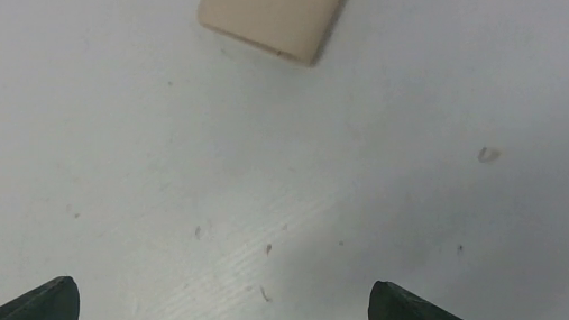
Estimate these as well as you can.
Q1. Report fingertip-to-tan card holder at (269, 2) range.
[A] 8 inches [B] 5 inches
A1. A

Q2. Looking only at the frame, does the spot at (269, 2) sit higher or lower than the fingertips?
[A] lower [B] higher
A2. B

